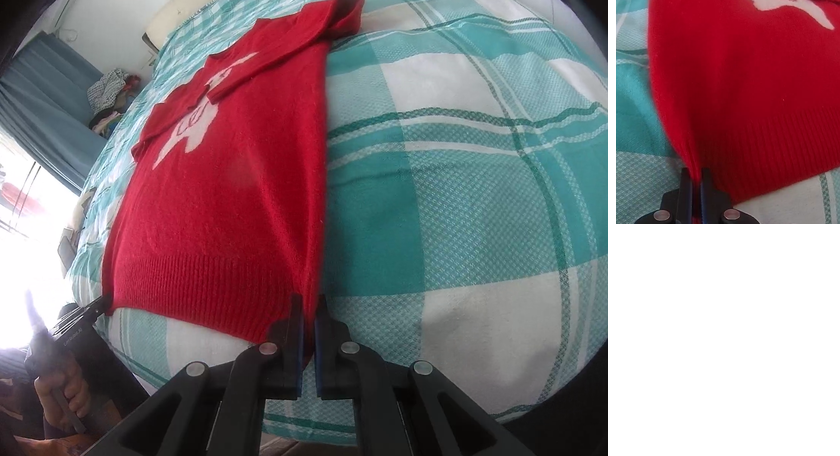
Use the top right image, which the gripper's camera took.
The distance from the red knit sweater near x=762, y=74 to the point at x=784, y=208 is 4 in.
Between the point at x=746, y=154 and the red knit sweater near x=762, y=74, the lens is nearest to the point at x=746, y=154.
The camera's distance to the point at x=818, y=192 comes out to 5 in.
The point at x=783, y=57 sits 6 in from the camera.
